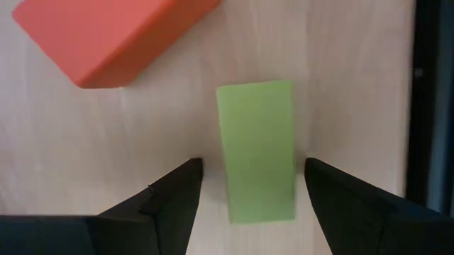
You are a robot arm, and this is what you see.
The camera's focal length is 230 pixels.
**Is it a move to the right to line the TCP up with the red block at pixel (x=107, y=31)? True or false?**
false

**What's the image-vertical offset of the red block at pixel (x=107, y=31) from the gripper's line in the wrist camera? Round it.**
Go 6 centimeters up.

